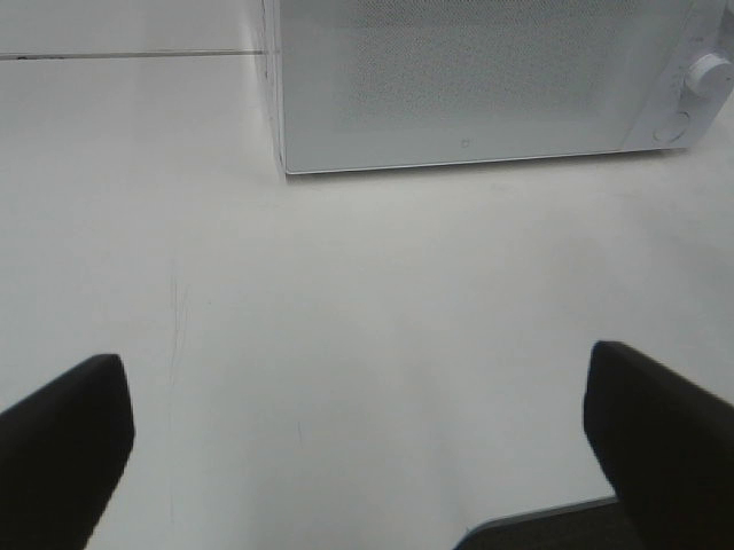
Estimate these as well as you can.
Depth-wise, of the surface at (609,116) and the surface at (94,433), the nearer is the surface at (94,433).
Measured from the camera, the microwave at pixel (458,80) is 49.1 centimetres away.
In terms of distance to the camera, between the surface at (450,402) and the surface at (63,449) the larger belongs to the surface at (450,402).
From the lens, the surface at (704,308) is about 47.3 centimetres away.
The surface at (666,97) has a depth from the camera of 55.0 centimetres.
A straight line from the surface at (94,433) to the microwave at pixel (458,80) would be 44.5 centimetres long.
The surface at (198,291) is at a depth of 45.3 centimetres.
